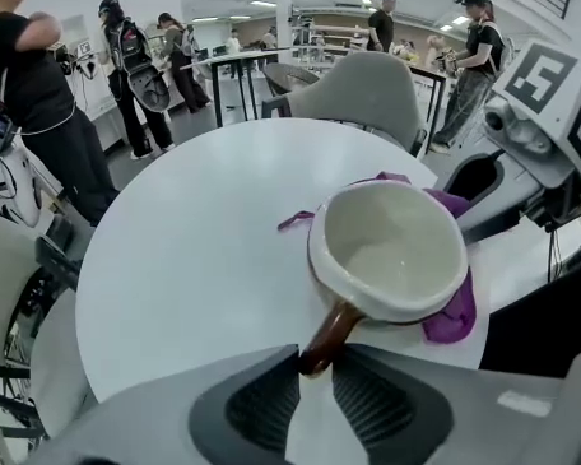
1. What is the distance between the camera and point x=266, y=139?
(A) 31.4 cm (B) 21.4 cm (C) 14.5 cm (D) 46.2 cm
(A) 31.4 cm
2. Give me the difference in range between point x=339, y=128 and point x=181, y=199, the first being farther.
(A) 4.1 cm (B) 8.4 cm (C) 2.0 cm (D) 1.0 cm
(B) 8.4 cm
3. What's the camera depth reading for point x=199, y=112?
(A) 250.2 cm (B) 60.8 cm (C) 123.3 cm (D) 507.8 cm
(A) 250.2 cm
4. So how far away from us is point x=280, y=105 in this picture?
(A) 136.5 cm (B) 63.1 cm
(B) 63.1 cm
5. How far back from the lens is point x=159, y=147?
(A) 265.6 cm (B) 185.2 cm
(B) 185.2 cm
6. how far between point x=266, y=139 and point x=339, y=128
(A) 26.6 cm (B) 53.3 cm (C) 6.6 cm (D) 13.3 cm
(D) 13.3 cm
7. i need the depth for point x=333, y=108
(A) 136.4 cm (B) 66.5 cm
(B) 66.5 cm
8. What's the 3D distance point x=181, y=199 to point x=333, y=108?
(A) 31.7 cm (B) 67.2 cm
(B) 67.2 cm
